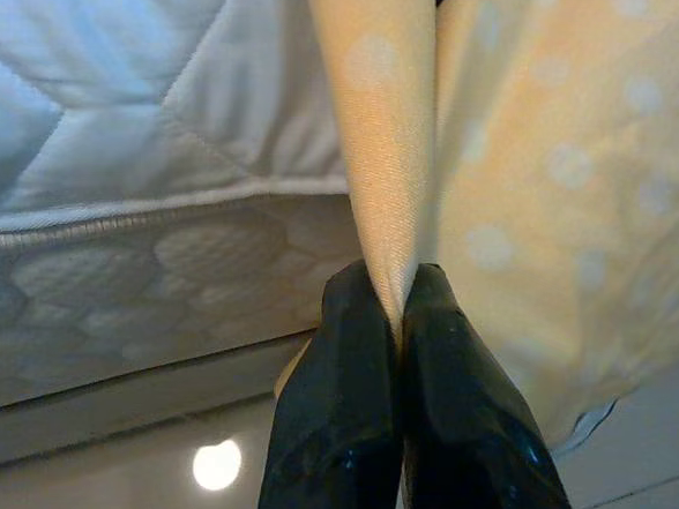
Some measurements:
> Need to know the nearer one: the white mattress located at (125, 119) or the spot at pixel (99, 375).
Comparing how far the white mattress located at (125, 119) and the spot at pixel (99, 375) are from the camera, the nearer is the white mattress located at (125, 119).
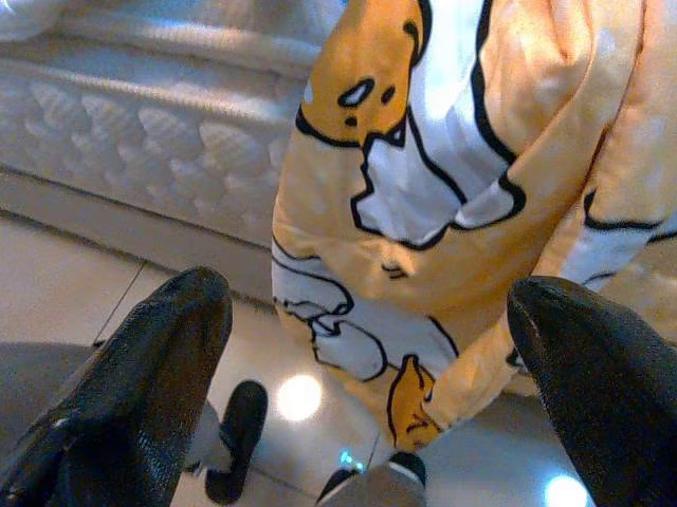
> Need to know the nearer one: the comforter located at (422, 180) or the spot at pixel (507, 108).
Comparing how far the comforter located at (422, 180) and the spot at pixel (507, 108) are from the camera, the nearer is the spot at pixel (507, 108).
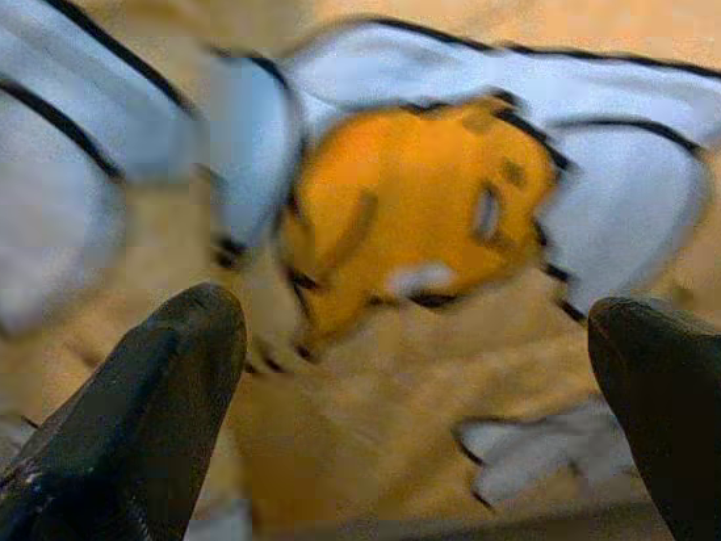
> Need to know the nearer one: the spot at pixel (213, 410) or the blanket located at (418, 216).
Comparing how far the spot at pixel (213, 410) and the blanket located at (418, 216) are from the camera, the nearer is the spot at pixel (213, 410).
